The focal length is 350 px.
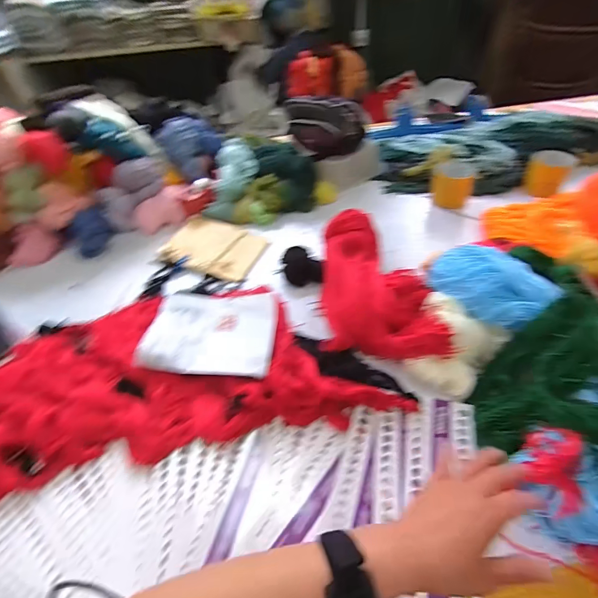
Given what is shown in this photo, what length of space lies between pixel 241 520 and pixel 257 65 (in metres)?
2.405

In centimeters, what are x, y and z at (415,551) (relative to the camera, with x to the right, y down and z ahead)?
(8.9, 19.3, 26.7)

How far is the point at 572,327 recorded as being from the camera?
0.452 m

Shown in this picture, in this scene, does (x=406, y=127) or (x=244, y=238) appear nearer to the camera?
(x=244, y=238)

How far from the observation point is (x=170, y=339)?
0.568 metres

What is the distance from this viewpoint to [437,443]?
0.473 meters

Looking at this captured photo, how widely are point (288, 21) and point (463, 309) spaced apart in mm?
2412

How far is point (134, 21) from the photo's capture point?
76.96 inches

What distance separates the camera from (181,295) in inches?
24.96

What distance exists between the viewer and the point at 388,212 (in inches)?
34.13

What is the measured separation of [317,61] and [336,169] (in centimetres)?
159.8

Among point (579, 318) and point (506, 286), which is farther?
point (506, 286)

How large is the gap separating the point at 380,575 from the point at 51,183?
35.95 inches

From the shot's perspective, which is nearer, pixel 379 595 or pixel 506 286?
pixel 379 595

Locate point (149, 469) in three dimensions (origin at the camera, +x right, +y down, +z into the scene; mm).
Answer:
(-200, 228, 467)

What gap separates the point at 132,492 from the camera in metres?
0.452

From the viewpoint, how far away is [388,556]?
0.262 metres

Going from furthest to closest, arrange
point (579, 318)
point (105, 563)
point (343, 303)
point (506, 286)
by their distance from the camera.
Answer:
point (343, 303) → point (506, 286) → point (579, 318) → point (105, 563)

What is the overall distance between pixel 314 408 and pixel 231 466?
134 millimetres

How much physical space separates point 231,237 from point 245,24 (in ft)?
5.841

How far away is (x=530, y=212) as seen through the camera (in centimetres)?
64.7

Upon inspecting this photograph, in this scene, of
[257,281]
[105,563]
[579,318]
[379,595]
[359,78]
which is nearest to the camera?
[379,595]

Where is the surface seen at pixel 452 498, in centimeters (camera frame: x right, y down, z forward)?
(13.2, 17.2, 30.1)
